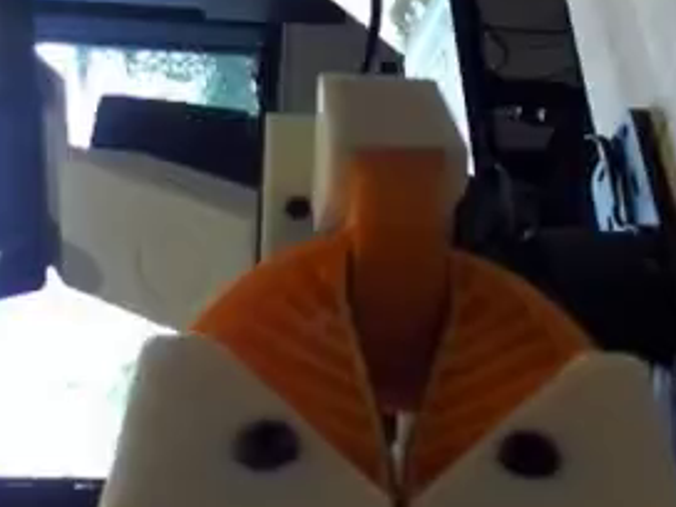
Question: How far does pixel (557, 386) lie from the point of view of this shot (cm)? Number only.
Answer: 13.4

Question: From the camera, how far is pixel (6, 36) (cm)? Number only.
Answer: 30.9

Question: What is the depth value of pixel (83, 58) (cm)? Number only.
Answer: 319.1

